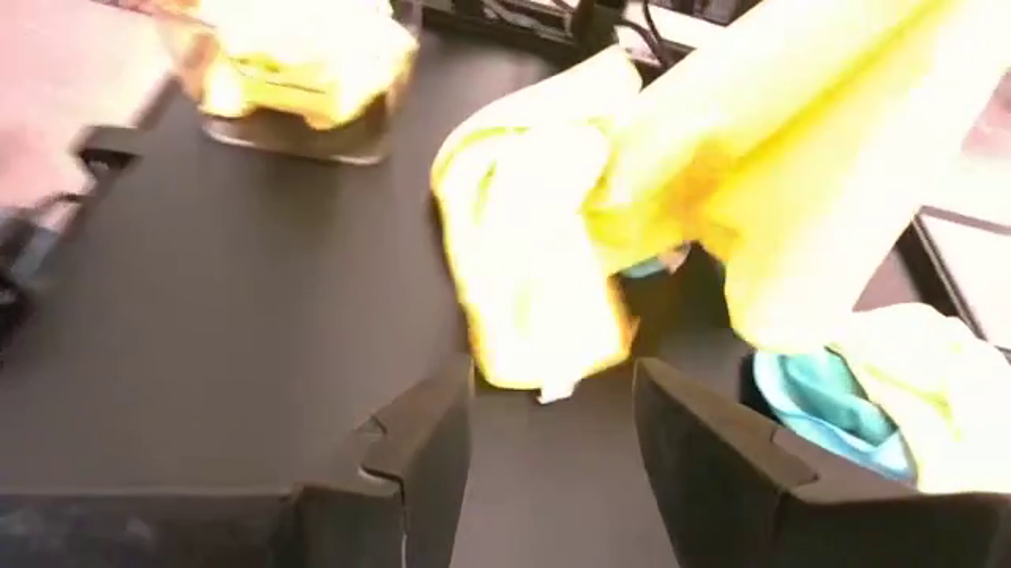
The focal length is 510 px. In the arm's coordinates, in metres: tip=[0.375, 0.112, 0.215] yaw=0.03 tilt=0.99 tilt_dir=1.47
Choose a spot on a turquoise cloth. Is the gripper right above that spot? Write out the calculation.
Turquoise cloth: pixel (809, 387)
Going straight down, the gripper lands at: (450, 545)
Error right in the picture: about 0.256 m
Error up in the picture: about 0.111 m
Picture right, in the arm's axes = (cos(yaw), sin(yaw)) = (cos(0.03), sin(0.03)) = (1.000, 0.030)
Picture up, in the arm's axes = (-sin(yaw), cos(yaw)) = (-0.030, 1.000)
Move = error right * picture right + error up * picture up = 0.256 * (1.000, 0.030) + 0.111 * (-0.030, 1.000) = (0.253, 0.119) m
Goal = tip + move = (0.375, 0.112) + (0.253, 0.119) = (0.628, 0.231) m
Length of the move = sqrt(0.253^2 + 0.119^2) = 0.280 m
Lined up (within 0.02 m)? 0.280 >= 0.02, so no
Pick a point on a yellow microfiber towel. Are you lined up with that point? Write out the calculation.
Yellow microfiber towel: pixel (770, 156)
Going straight down, the gripper lands at: (450, 545)
Error right in the picture: about 0.160 m
Error up in the picture: about 0.189 m
Picture right, in the arm's axes = (cos(yaw), sin(yaw)) = (cos(0.03), sin(0.03)) = (1.000, 0.030)
Picture up, in the arm's axes = (-sin(yaw), cos(yaw)) = (-0.030, 1.000)
Move = error right * picture right + error up * picture up = 0.160 * (1.000, 0.030) + 0.189 * (-0.030, 1.000) = (0.154, 0.194) m
Goal = tip + move = (0.375, 0.112) + (0.154, 0.194) = (0.529, 0.306) m
Length of the move = sqrt(0.154^2 + 0.194^2) = 0.248 m
Lined up (within 0.02 m)? 0.248 >= 0.02, so no
